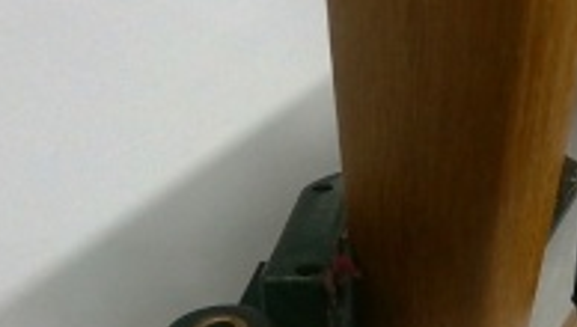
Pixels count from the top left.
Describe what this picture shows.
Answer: A close-up shows an upright brown piece of wood in front of a dark mechanical part, with a pale, partly shadowed surface to the left.
Would the point at (456, 72) be farther from the viewpoint than the point at (93, 176)?
Answer: No.
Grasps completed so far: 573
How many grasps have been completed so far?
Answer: So far, 573 grasps have been completed.
Along the camera's depth axis, how much farther is the point at (120, 108) than the point at (411, 269)?
Answer: The point at (120, 108) sits 0.147 m further back.
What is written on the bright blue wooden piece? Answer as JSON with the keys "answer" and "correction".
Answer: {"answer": null, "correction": "The wooden piece is brown, not bright blue, and no writing can be seen on it."}
From the camera, how far is the point at (441, 96)?
Answer: Looks like 0.062 m.
Is it more than 0.2 m from the camera to the point at (49, 43)?
Answer: Yes.
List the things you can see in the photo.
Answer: There is a brown wooden piece, a dark green-black mechanical part with a round fitting, and a plain pale surface.
